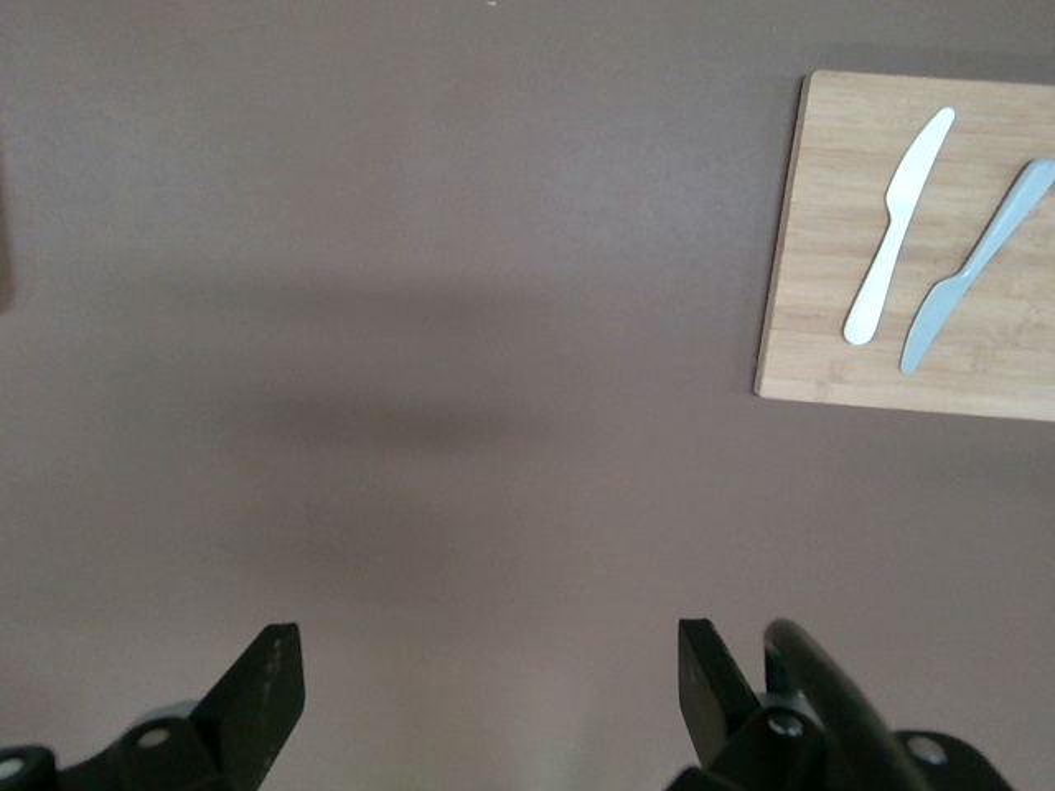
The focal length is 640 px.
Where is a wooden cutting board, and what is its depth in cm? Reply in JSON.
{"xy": [986, 363], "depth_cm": 48.7}
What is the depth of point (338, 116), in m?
0.469
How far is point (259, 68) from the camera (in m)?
0.462
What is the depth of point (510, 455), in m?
0.530
